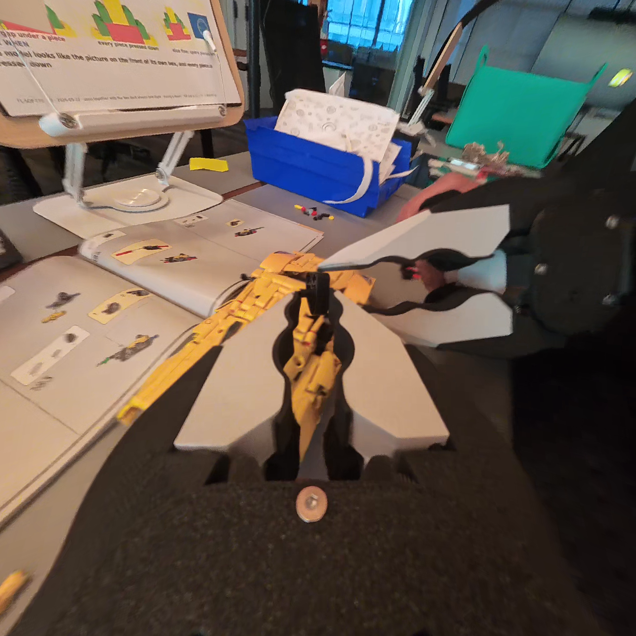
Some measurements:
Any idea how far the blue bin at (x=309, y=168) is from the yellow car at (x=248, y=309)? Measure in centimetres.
39.8
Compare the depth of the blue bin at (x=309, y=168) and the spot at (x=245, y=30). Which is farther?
spot at (x=245, y=30)
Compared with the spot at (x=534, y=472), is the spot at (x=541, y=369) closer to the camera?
No
